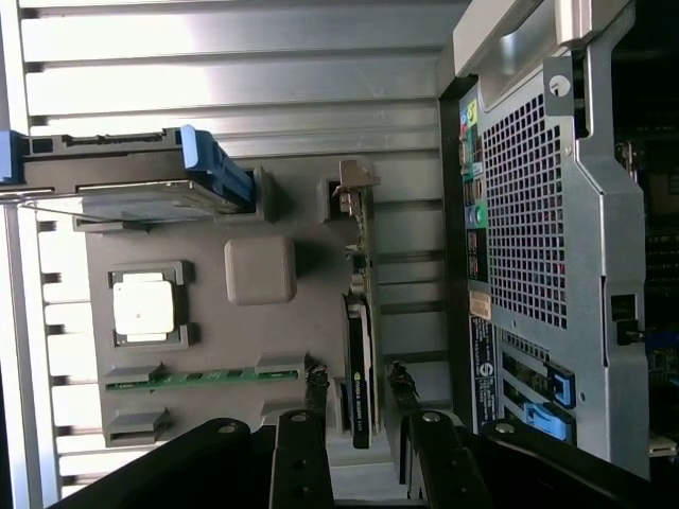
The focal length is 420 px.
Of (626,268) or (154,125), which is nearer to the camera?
(626,268)

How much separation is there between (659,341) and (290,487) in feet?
1.137

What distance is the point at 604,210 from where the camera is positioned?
0.157m

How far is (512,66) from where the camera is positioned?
0.216 meters

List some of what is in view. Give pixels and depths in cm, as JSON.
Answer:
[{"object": "card", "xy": [359, 351], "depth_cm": 24.4}]

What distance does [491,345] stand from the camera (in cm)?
30.8

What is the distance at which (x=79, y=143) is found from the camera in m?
0.163

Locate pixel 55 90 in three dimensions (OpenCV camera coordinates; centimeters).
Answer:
(-21.5, -12.8, 31.4)

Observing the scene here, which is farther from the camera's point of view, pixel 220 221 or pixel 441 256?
pixel 441 256

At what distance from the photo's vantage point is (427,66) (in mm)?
318

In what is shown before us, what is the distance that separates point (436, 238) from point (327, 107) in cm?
13.1

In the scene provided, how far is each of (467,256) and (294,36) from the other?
21.0cm

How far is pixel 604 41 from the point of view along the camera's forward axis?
168mm

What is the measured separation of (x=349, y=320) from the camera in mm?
244

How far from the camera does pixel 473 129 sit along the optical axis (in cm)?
27.9

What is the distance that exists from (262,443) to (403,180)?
0.832 ft

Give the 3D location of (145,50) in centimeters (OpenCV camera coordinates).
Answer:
(-14.6, -15.9, 31.4)

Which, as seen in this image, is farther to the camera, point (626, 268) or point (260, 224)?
point (260, 224)
